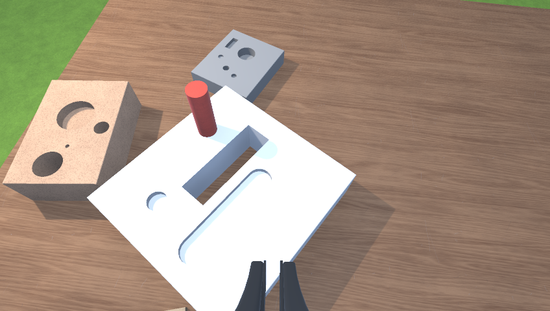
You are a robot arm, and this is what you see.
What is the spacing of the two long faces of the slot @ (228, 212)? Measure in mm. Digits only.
27
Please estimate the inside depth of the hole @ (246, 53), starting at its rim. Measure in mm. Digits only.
14
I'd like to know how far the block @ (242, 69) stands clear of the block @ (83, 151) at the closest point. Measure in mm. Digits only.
79
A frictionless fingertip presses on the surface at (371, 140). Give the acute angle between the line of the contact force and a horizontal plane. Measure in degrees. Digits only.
90
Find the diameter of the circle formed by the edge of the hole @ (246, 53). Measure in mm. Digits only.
26
